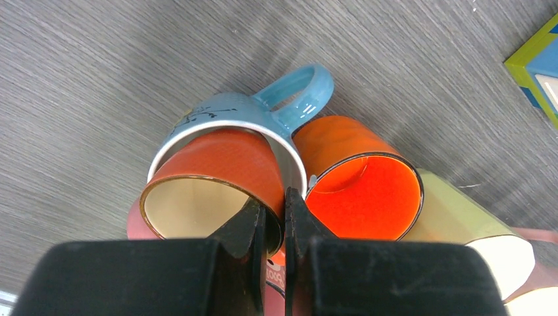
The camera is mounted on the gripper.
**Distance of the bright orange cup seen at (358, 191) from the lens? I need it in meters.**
0.258 m

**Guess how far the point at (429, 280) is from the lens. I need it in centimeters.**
3.1 cm

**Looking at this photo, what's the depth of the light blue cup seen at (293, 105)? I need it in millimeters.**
148 mm

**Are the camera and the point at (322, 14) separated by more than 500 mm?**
Nope

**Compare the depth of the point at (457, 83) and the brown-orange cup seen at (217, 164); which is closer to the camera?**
The brown-orange cup seen at (217, 164)

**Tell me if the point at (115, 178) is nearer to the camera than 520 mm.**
Yep

